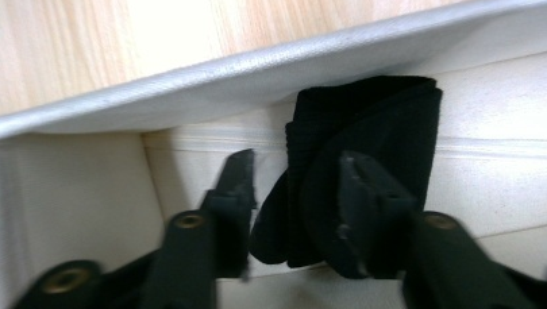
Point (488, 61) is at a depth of 15.3 cm.
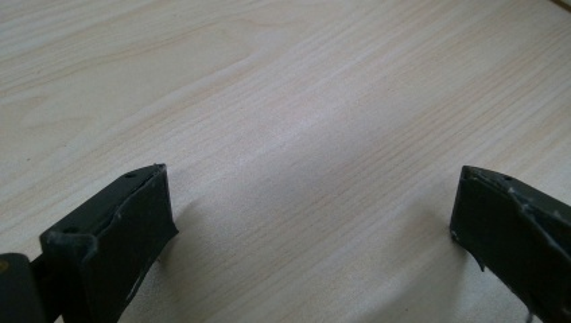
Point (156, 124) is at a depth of 8.5 cm.
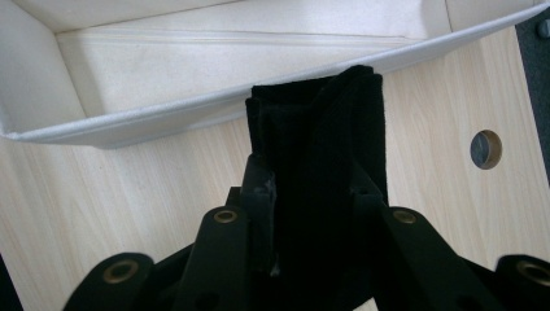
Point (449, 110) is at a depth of 33.4 cm.
